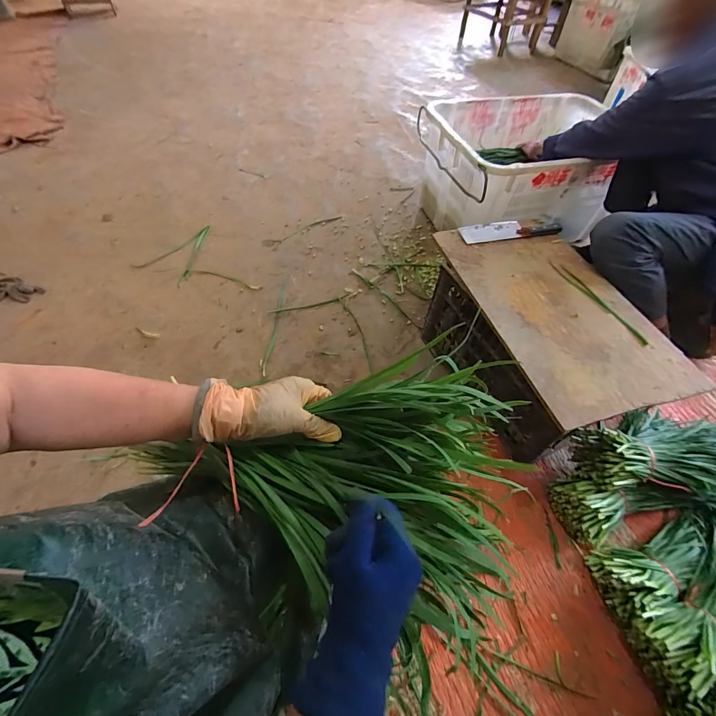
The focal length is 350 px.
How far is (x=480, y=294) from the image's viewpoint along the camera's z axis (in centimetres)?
78.3

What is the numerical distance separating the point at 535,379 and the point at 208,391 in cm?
57.1

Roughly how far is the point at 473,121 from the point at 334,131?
812 mm

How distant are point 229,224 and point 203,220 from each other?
0.099 metres

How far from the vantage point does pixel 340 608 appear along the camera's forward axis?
260 mm

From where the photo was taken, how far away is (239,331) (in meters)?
1.066

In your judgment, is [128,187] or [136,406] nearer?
[136,406]

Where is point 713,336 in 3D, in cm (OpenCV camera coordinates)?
(103.0, -6.3, 102.2)

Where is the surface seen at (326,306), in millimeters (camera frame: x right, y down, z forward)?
(-100, -167, 1135)

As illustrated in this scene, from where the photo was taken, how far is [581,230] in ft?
4.371

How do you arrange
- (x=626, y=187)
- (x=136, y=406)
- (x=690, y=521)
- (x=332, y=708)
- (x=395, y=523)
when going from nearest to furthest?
1. (x=332, y=708)
2. (x=395, y=523)
3. (x=136, y=406)
4. (x=690, y=521)
5. (x=626, y=187)

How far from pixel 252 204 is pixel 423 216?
707 millimetres

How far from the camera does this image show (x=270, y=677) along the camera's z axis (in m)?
0.313

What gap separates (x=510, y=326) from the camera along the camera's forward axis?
0.729 meters

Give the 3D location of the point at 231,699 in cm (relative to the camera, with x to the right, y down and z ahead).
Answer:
(-10.7, 28.8, 29.7)

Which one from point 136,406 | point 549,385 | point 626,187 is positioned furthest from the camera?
point 626,187

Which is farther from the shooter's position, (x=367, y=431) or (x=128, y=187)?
(x=128, y=187)

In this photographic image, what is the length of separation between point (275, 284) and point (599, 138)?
3.411 ft

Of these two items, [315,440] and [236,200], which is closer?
[315,440]

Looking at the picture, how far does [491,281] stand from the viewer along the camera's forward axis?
31.79 inches

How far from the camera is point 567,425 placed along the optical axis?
60.2cm

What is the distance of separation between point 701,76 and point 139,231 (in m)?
1.641

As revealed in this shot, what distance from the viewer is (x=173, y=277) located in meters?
1.163
